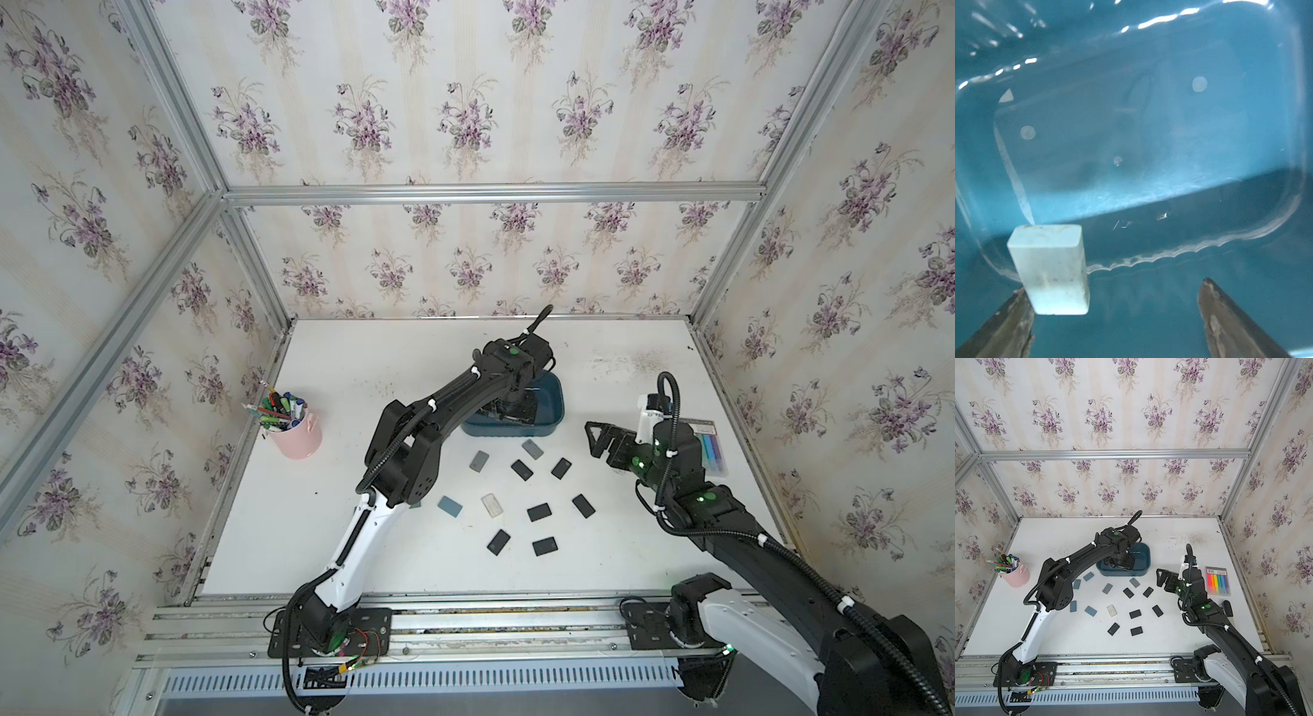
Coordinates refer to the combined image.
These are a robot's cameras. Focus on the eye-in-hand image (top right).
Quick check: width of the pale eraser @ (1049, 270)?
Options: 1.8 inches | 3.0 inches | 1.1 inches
1.1 inches
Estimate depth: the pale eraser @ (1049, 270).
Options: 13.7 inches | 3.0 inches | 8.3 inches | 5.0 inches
3.0 inches
